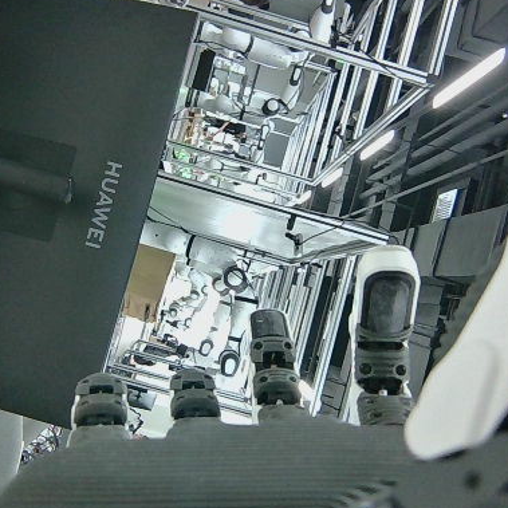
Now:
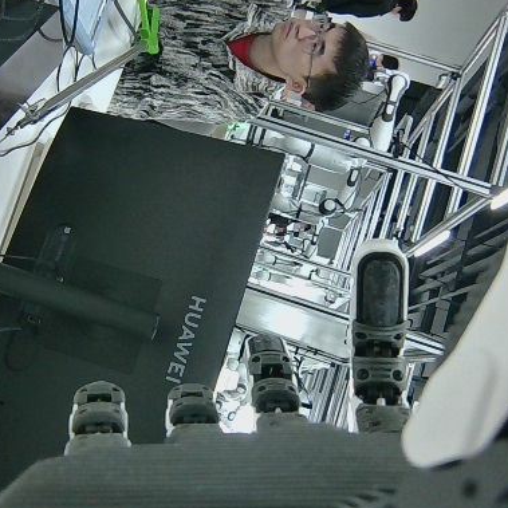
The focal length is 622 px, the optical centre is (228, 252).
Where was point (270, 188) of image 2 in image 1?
[183, 50]
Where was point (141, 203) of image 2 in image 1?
[50, 68]
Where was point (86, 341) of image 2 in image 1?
[2, 211]
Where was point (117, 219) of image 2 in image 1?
[26, 85]
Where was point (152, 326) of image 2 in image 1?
[65, 189]
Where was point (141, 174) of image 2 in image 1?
[48, 38]
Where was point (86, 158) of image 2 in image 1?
out of view
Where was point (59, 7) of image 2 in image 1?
out of view
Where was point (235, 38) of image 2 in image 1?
out of view
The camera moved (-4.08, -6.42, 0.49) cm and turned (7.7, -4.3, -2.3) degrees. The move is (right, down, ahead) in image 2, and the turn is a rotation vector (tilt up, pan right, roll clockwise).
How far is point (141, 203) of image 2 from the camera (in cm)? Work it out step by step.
Same point in image 1: (50, 68)
Lens distortion: small
With the camera's turn undone = (50, 68) rotated by (-7.7, 4.3, 2.3) degrees = (110, 153)
Shift in y = 153 - 203 = -50 px
Pixels from centre = 153 - 252 = -99 px
Depth = (focal length * move down - pixels from centre * move ahead) / shift = (622 * (-6.42) - (-99) * 0.49) / (-50) = (-3993.24 - (-48.51)) / (-50) = -3944.73 / (-50) = 78.9 cm
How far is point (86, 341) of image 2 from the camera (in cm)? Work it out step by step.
Same point in image 1: (2, 211)
Lens distortion: small
With the camera's turn undone = (2, 211) rotated by (-7.7, 4.3, 2.3) degrees = (54, 287)
Shift in y = 287 - 341 = -54 px
Pixels from centre = 287 - 252 = 35 px
Depth = (focal length * move down - pixels from centre * move ahead) / shift = (622 * (-6.42) - 35 * 0.49) / (-54) = (-3993.24 - 17.15) / (-54) = -4010.39 / (-54) = 74.3 cm
